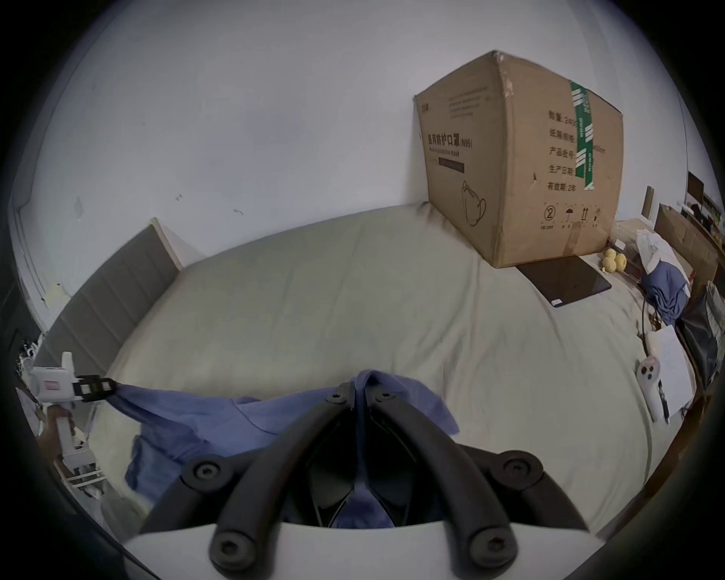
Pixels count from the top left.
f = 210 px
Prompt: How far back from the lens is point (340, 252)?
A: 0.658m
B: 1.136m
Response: A

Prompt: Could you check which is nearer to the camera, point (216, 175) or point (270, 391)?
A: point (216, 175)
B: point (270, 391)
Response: B

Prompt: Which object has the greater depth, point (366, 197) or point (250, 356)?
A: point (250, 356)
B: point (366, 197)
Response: B

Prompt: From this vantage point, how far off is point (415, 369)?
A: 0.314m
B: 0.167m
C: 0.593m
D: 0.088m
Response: A

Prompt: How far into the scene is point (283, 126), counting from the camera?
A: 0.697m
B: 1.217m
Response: A

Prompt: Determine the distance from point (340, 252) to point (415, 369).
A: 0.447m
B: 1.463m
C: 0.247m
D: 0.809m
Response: A

